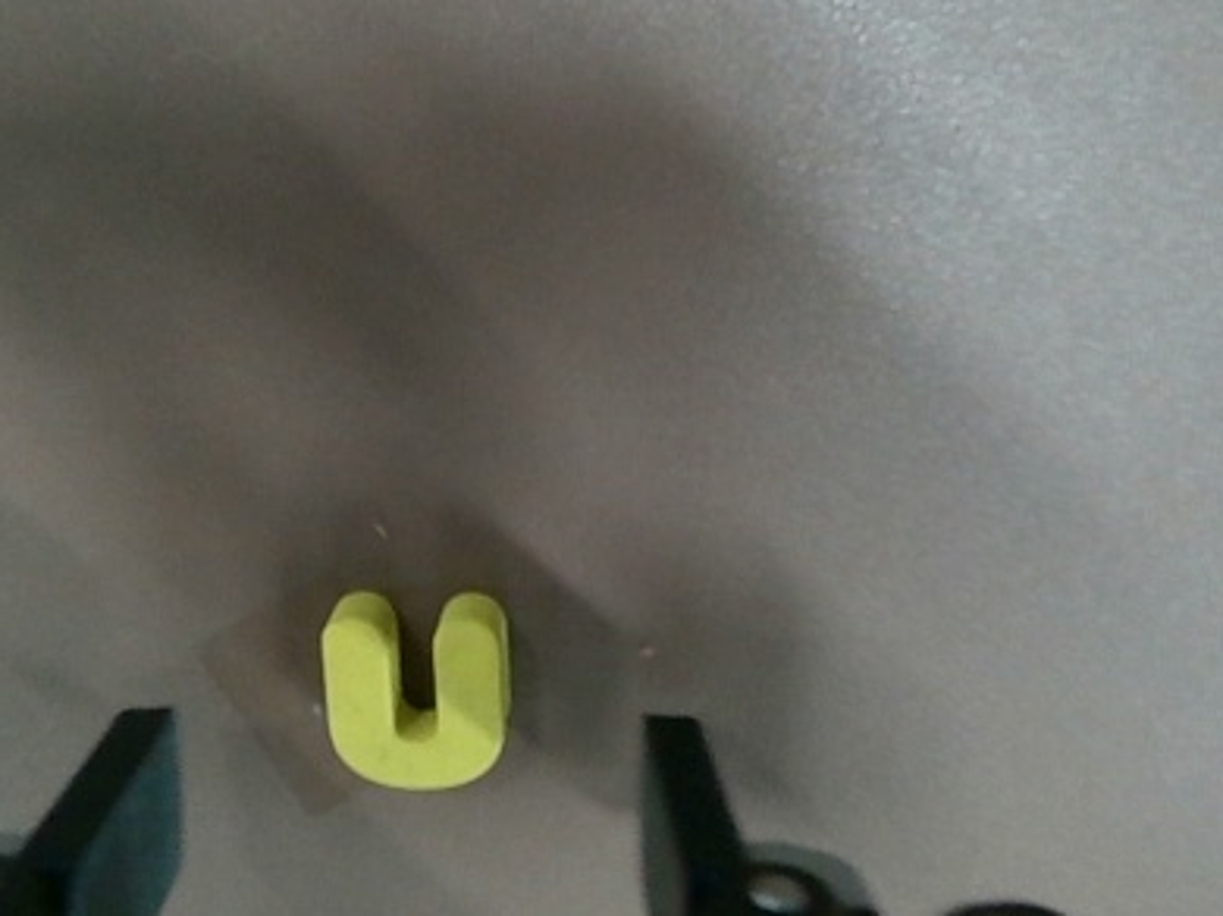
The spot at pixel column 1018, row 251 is zero millimetres above the tabletop.
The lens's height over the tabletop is one hundred forty-seven millimetres.
